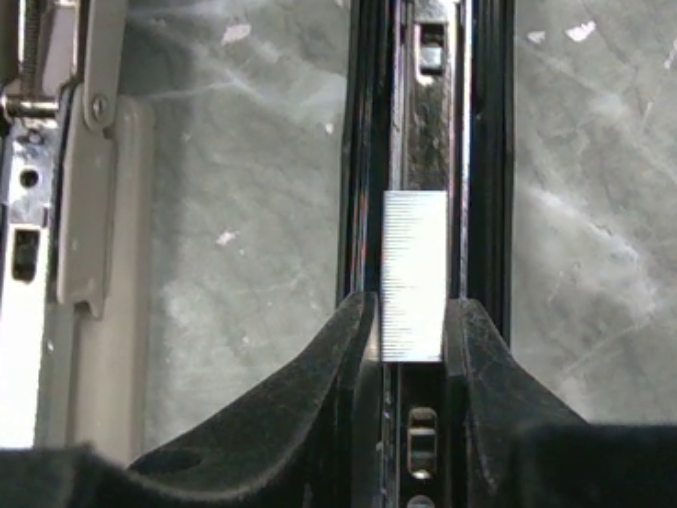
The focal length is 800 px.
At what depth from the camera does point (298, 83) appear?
191mm

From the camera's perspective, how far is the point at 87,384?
0.615ft

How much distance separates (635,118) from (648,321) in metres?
0.048

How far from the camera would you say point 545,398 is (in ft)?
0.303

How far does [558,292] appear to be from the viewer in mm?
184

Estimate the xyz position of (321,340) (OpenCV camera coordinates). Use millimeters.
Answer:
(-2, 13, 122)

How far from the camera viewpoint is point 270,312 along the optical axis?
19.3 cm

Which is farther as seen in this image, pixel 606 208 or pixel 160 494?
pixel 606 208

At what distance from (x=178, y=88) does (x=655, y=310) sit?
0.125 metres

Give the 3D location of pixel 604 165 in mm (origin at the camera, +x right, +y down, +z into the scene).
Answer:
(63, -21, 182)

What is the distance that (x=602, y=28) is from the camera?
181 mm

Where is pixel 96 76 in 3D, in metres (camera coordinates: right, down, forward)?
(-0.050, -0.038, 0.175)

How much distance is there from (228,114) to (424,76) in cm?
5.5

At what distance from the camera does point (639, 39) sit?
0.590ft

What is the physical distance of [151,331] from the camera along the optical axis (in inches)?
7.77

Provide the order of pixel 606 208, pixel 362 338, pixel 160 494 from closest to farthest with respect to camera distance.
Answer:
pixel 160 494 < pixel 362 338 < pixel 606 208

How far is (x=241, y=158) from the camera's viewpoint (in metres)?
0.194

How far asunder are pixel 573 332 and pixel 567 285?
11 mm

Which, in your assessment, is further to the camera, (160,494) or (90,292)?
(90,292)

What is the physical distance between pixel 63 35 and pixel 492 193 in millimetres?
98

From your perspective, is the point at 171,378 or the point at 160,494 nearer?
the point at 160,494

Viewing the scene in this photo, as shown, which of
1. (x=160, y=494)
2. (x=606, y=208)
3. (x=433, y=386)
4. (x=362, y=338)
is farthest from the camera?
(x=606, y=208)

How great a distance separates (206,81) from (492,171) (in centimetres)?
7.2
